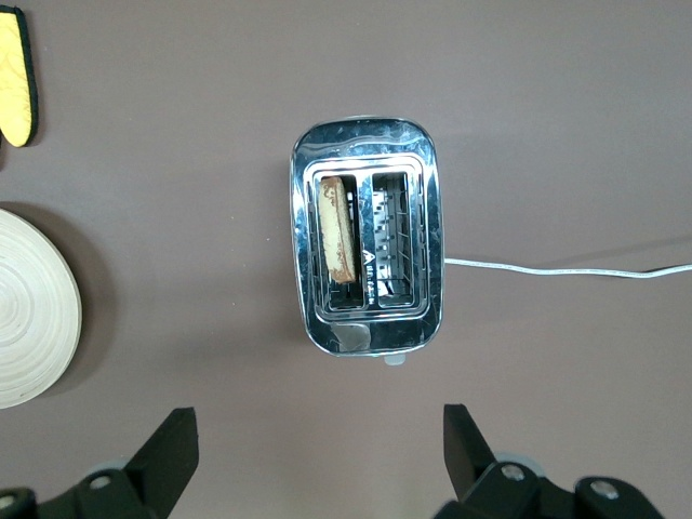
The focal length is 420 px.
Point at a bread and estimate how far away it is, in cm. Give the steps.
Location: (337, 229)
Endpoints: (328, 178), (342, 284)
Apparent size = sqrt((342 - 328)**2 + (284 - 178)**2) = 107 px
Actual size ~ 10.7 cm
Distance = focal length * actual size / apparent size = 420 * 10.7 / 107 = 42.0 cm
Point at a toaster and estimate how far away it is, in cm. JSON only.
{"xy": [366, 324], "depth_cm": 43.9}
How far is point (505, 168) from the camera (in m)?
0.595
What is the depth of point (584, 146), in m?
0.590
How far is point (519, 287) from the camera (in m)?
0.617
